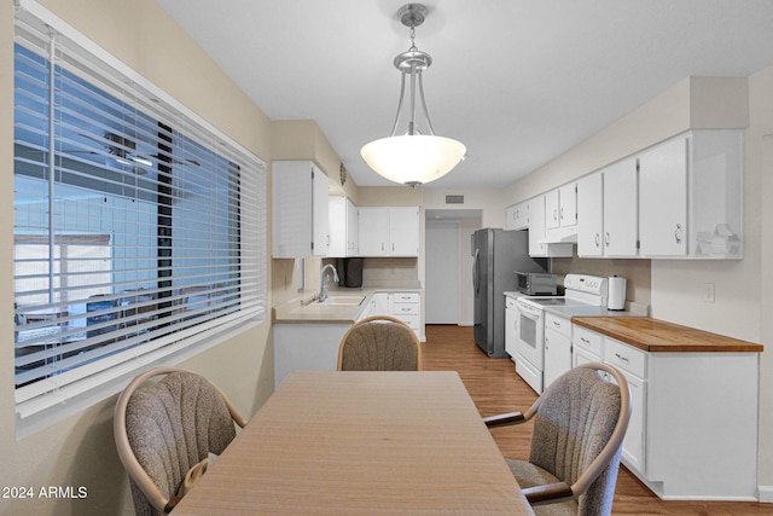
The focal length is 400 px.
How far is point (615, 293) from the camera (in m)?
3.324
